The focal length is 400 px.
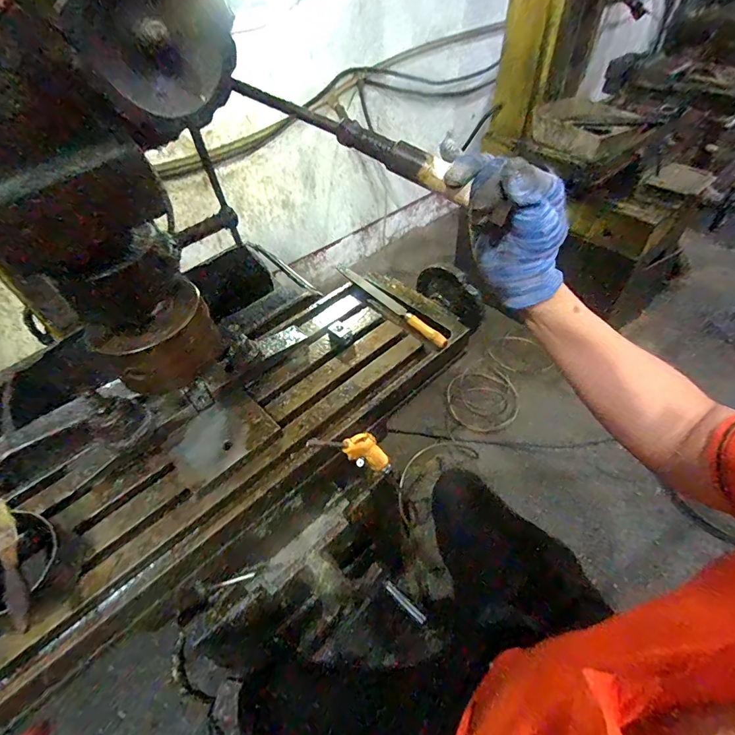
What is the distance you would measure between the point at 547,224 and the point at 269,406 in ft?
1.384

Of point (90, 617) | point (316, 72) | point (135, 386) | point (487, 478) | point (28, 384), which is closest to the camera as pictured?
point (90, 617)

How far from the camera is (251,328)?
25.54 inches

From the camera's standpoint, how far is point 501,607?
0.620 meters

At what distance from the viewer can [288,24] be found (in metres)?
1.710

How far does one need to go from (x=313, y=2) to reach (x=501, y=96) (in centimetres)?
85.8

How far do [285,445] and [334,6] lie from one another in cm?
191.6

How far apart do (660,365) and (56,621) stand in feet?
2.105

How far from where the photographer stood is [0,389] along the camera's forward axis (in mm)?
600

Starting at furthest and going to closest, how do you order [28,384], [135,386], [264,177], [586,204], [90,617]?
[264,177] → [586,204] → [28,384] → [135,386] → [90,617]

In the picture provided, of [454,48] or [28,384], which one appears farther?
[454,48]

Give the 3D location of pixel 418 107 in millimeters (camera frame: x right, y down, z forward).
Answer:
(252, -1289, 2004)

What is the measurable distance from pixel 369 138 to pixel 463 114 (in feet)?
7.585

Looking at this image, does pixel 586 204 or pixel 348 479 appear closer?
pixel 348 479

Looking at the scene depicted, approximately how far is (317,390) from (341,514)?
21.2cm

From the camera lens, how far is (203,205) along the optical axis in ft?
4.973

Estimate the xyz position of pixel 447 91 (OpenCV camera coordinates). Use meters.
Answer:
(0.399, -1.381, 2.022)

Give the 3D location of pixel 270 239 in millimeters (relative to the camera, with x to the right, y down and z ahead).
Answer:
(-453, -598, 1870)

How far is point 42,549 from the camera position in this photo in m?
0.424

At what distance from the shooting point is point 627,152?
108.4cm

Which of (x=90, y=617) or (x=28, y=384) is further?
(x=28, y=384)

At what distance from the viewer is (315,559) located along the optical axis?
0.603 meters

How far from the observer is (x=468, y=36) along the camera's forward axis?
1884 mm
